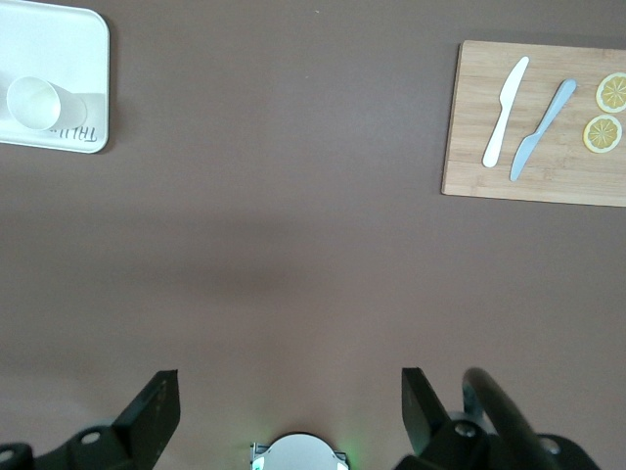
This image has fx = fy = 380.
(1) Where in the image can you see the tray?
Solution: (x=68, y=40)
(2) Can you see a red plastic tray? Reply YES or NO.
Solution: NO
